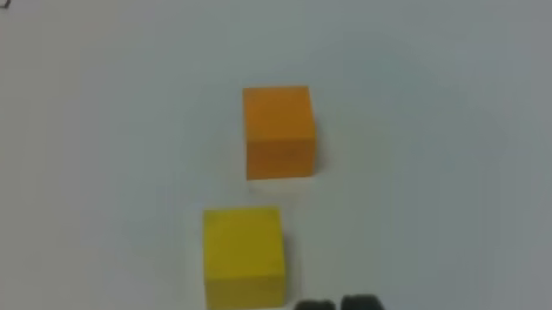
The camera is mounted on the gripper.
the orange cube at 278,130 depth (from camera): 0.41 meters
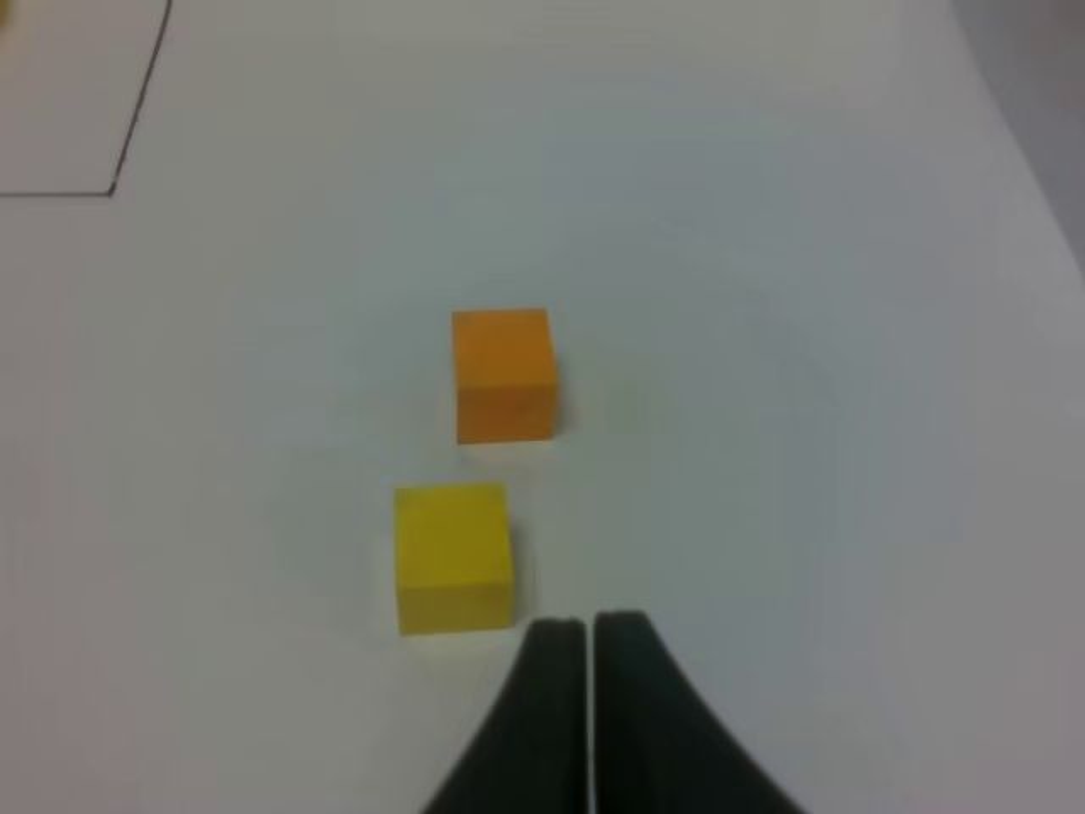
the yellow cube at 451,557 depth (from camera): 0.36 meters
